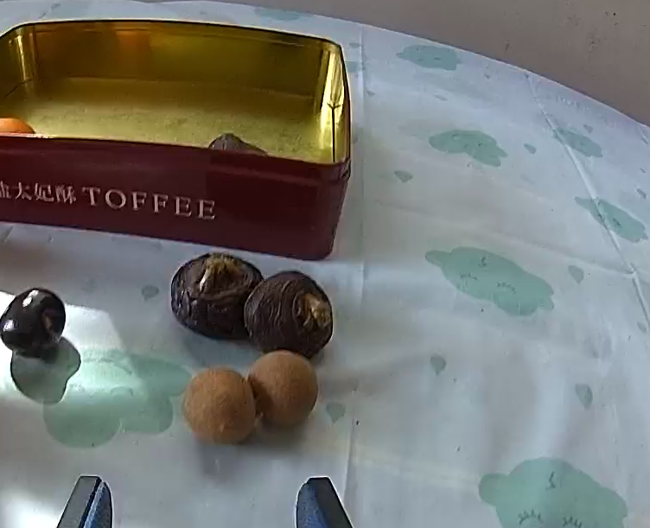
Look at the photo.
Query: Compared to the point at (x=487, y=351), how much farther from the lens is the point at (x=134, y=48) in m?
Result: About 0.119m.
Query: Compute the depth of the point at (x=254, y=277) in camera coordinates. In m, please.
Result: Around 0.206m.
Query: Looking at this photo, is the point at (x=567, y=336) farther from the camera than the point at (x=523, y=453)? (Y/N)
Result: Y
